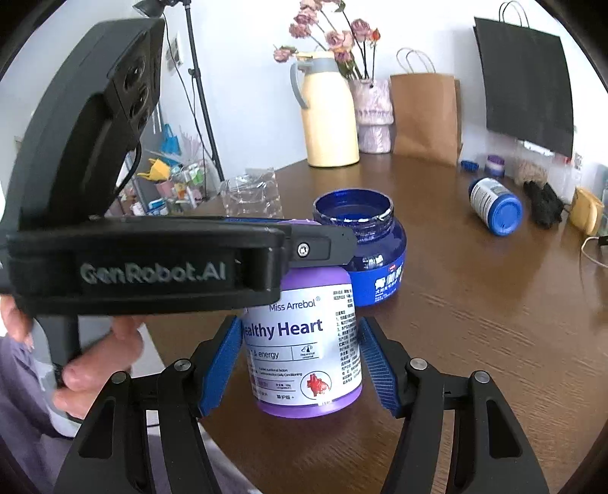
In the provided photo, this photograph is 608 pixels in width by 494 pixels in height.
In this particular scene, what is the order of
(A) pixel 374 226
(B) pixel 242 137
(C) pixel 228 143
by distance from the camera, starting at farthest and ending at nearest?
(C) pixel 228 143
(B) pixel 242 137
(A) pixel 374 226

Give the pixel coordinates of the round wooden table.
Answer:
(493, 342)

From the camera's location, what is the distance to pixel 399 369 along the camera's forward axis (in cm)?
7.0

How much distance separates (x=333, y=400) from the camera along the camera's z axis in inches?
3.50

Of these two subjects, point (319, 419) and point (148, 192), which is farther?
point (148, 192)

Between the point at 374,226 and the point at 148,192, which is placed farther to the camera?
the point at 148,192

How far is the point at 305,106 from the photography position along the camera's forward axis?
46.4 centimetres

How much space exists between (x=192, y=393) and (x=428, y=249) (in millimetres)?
261

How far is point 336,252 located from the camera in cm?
9.8

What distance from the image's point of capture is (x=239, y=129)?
1160 mm

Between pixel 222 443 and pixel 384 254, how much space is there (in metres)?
0.175

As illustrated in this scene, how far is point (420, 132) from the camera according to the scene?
528 millimetres

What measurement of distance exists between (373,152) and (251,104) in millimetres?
748

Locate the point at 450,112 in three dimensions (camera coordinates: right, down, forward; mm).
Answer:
(394, -380, 432)

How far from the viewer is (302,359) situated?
0.090 metres

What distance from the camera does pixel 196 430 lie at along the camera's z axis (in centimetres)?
4.7

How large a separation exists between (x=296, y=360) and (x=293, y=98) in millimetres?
1017

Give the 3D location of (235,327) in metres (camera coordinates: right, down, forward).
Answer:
(-0.031, 0.034, 0.105)

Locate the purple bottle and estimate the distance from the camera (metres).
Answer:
[304, 342], 0.092 metres
